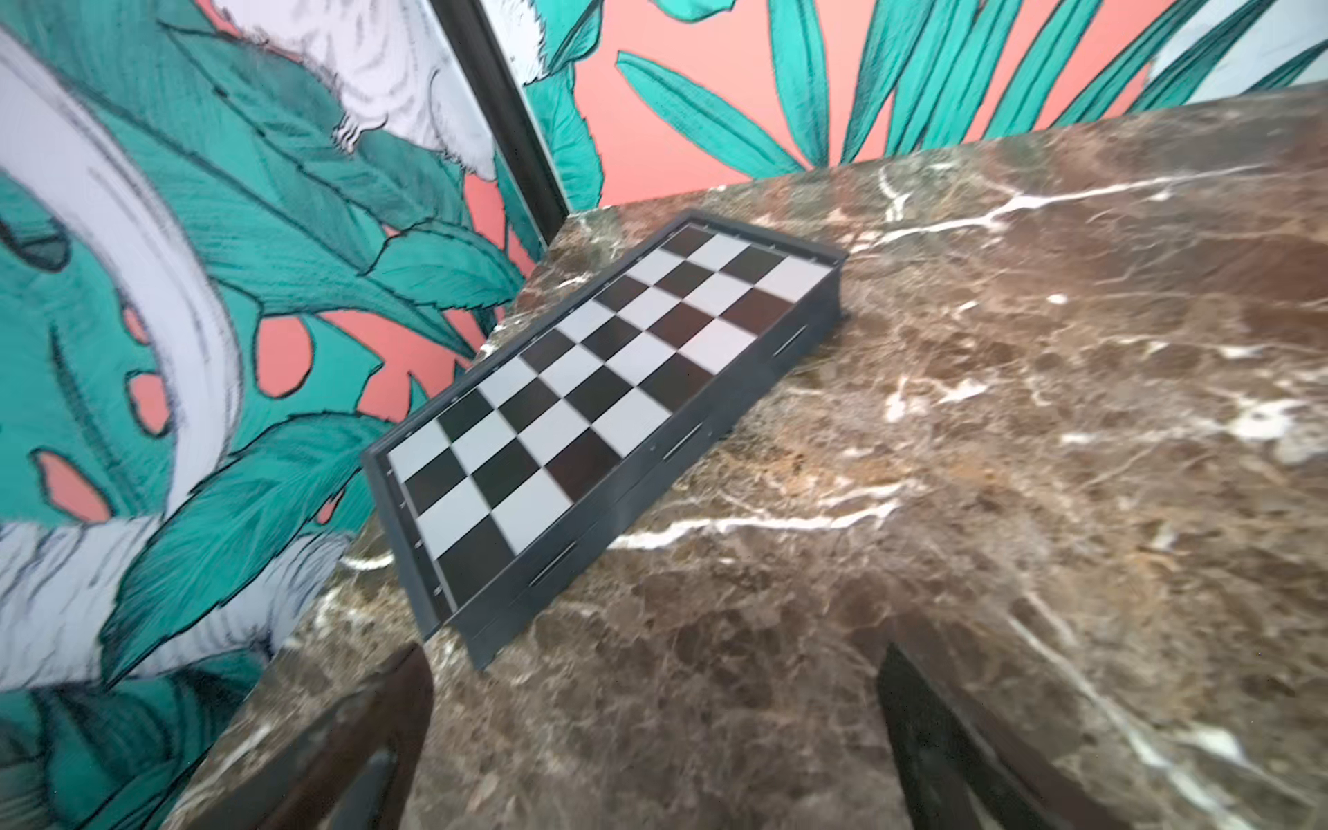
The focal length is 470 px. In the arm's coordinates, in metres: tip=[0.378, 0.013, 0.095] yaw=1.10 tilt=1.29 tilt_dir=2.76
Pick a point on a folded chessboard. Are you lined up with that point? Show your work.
Folded chessboard: at (609, 402)
Where the gripper would land if lowered straight down: (726, 761)
Error right in the picture ≈ -0.034 m
Error up in the picture ≈ 0.127 m
Picture right, in the arm's axes = (cos(yaw), sin(yaw)) = (cos(1.10), sin(1.10)) = (0.454, 0.891)
Picture up, in the arm's axes = (-sin(yaw), cos(yaw)) = (-0.891, 0.454)
Move = error right × picture right + error up × picture up = -0.034 × (0.454, 0.891) + 0.127 × (-0.891, 0.454) = (-0.129, 0.027) m
Target = tip + move = (0.378, 0.013) + (-0.129, 0.027) = (0.249, 0.040) m
Length of the move = √((-0.129)² + 0.027²) = 0.132 m
Lined up (within 0.02 m)? 0.132 ≥ 0.02, so no
